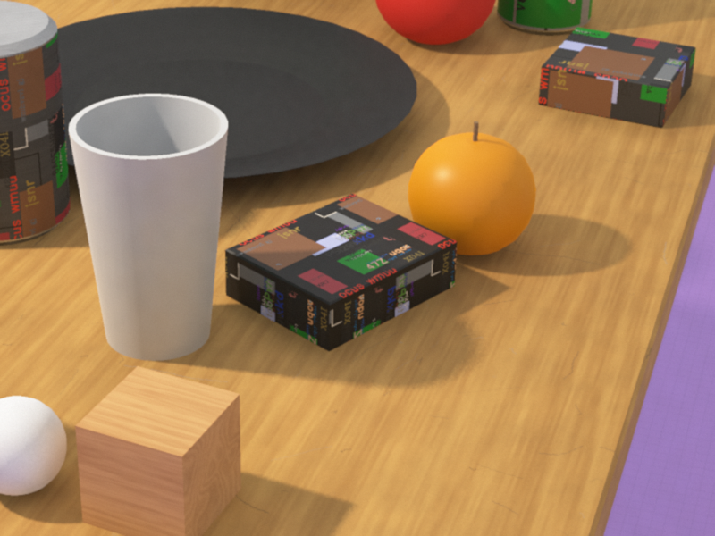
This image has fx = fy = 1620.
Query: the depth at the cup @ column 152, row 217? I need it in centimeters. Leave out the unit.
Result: 70.2
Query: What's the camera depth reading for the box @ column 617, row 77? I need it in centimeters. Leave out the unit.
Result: 98.5
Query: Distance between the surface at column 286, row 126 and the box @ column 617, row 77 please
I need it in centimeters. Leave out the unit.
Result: 20.4
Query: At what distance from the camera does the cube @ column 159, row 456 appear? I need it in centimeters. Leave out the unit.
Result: 60.8
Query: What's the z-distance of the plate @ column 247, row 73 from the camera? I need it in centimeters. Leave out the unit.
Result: 103.8
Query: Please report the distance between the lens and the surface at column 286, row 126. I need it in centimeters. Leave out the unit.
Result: 96.8
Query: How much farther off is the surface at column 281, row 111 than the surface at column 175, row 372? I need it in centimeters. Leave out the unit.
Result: 24.9
